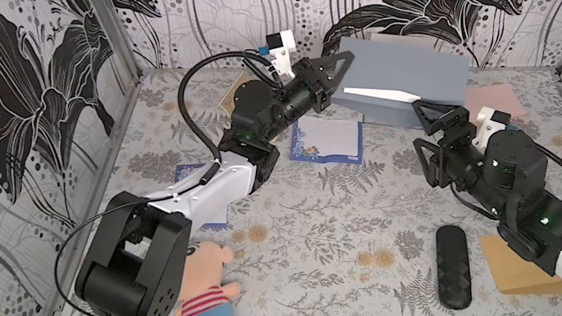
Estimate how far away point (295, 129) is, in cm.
109.1
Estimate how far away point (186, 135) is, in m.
1.100
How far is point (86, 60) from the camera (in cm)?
104.8
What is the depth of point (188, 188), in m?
0.549
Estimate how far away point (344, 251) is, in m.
0.913
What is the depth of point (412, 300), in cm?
85.4
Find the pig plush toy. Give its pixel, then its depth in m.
(204, 311), 0.781 m
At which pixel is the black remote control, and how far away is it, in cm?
(451, 239), 90.7 cm
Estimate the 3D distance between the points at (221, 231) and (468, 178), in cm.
54.2
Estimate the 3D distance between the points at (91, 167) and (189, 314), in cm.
48.5
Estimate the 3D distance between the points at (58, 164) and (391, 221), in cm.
70.1
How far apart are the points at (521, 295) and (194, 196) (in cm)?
65.8
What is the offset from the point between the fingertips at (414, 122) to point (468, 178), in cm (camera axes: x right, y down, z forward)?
5.2, 7.5, -11.4
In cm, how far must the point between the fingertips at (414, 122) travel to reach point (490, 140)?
18.6
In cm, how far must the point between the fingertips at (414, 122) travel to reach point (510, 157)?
21.6
